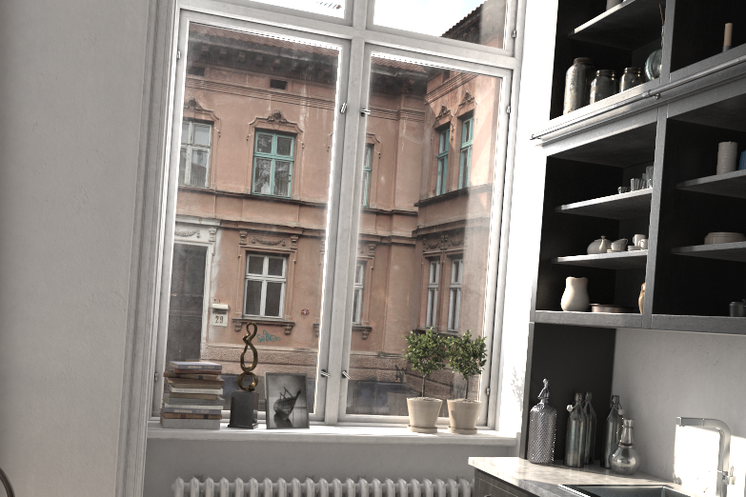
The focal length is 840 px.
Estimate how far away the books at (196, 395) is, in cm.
381.5
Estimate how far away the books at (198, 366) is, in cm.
382.1
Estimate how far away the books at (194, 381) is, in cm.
381.3
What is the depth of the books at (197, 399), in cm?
381.8
